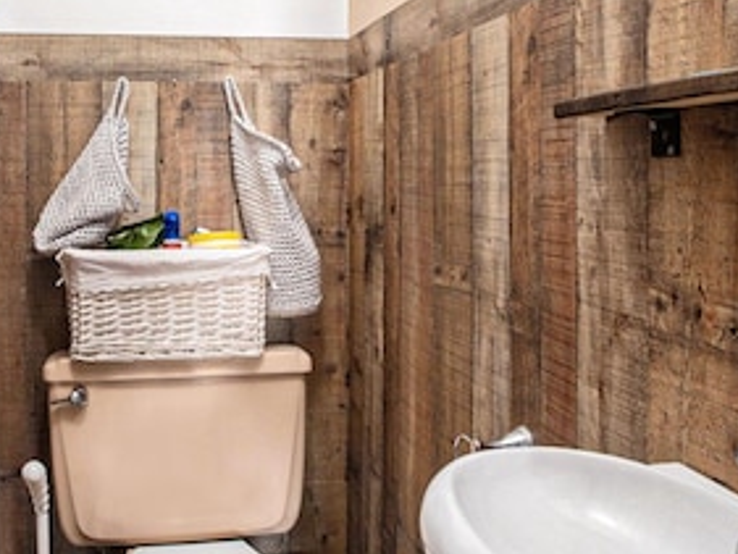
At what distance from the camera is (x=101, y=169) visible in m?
1.76

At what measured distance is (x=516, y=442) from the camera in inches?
42.0

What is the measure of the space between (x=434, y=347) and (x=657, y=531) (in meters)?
0.73

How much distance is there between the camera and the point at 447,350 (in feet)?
5.05

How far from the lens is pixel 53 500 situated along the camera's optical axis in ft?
6.19

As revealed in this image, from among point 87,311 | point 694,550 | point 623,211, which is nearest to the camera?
point 694,550

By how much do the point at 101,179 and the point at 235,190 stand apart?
352 mm

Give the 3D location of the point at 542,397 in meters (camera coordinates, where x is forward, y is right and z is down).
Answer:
(1.22, 0.24, 0.17)

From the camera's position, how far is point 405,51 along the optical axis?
169 centimetres

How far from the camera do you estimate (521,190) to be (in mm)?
1244

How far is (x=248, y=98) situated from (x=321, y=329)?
62 centimetres

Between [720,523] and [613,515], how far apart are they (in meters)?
0.12

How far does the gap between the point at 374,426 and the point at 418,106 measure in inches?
30.4

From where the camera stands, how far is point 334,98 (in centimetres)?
206

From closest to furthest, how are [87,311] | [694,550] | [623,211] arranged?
[694,550] < [623,211] < [87,311]

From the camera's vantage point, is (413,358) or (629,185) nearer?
(629,185)

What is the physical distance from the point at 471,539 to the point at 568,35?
0.69 metres

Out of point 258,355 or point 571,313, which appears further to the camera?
point 258,355

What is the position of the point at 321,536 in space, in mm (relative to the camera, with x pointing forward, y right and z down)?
(2191, -137, 674)

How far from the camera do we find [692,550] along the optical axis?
87 cm

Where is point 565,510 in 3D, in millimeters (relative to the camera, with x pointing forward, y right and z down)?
(959, 210, 253)

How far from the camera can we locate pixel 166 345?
1.68 metres

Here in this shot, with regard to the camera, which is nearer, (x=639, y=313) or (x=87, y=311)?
(x=639, y=313)
